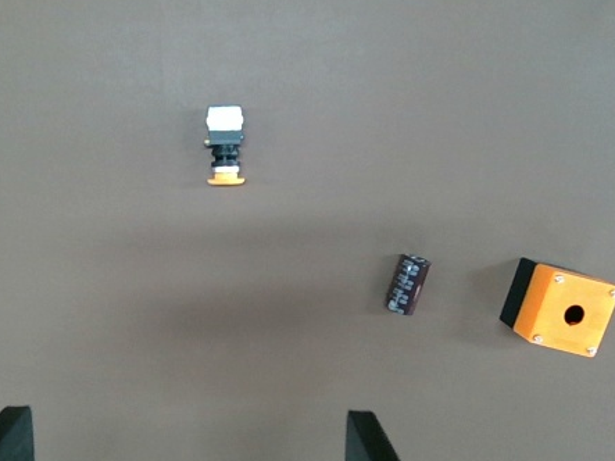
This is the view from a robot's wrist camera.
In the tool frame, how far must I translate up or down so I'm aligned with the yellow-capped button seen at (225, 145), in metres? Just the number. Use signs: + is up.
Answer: 0.099
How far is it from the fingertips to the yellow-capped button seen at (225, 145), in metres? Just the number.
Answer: 0.408
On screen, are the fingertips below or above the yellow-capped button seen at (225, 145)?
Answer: below
